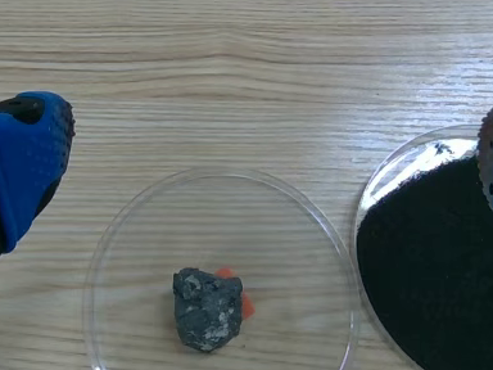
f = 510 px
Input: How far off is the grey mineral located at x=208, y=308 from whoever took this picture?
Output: Approximately 16cm
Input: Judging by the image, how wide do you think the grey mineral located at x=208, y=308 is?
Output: Approximately 2cm
